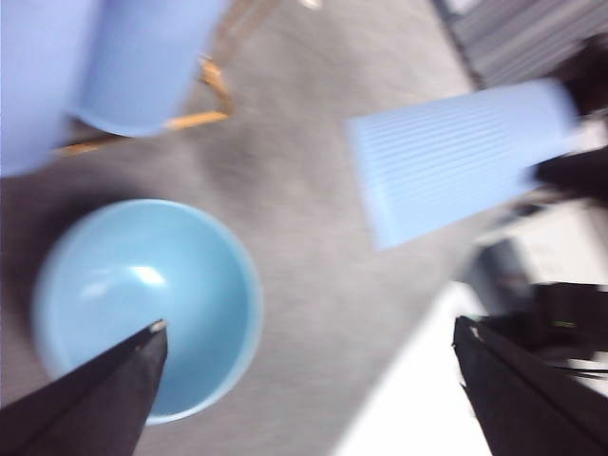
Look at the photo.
Input: Compute the depth of the bowl at <142, 305> in camera coordinates. Report lengths in inches. Number only.
Output: 10.7
Input: Compute the depth of the spot at <24, 121> in camera coordinates. Report lengths in inches. Number only.
Output: 7.8
Input: Compute the depth of the spot at <279, 433> in camera coordinates. Report lengths in inches. Number only.
Output: 12.8
